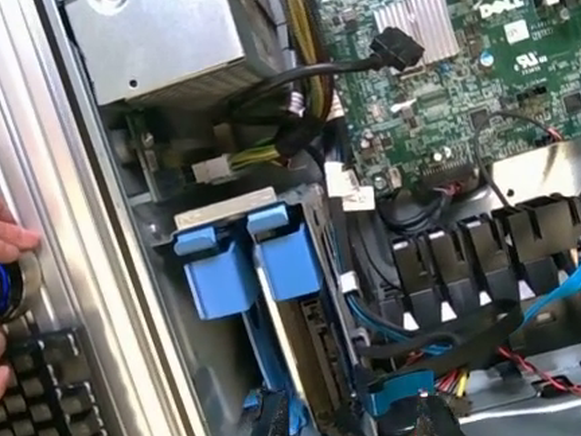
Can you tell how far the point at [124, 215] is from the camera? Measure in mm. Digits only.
214
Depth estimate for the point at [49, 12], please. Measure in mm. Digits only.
205
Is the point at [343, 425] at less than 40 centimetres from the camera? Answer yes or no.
yes
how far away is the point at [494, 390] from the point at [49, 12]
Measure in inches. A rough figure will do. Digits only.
11
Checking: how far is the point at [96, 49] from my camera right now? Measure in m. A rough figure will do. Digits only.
0.21
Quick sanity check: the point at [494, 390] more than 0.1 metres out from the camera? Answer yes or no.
yes
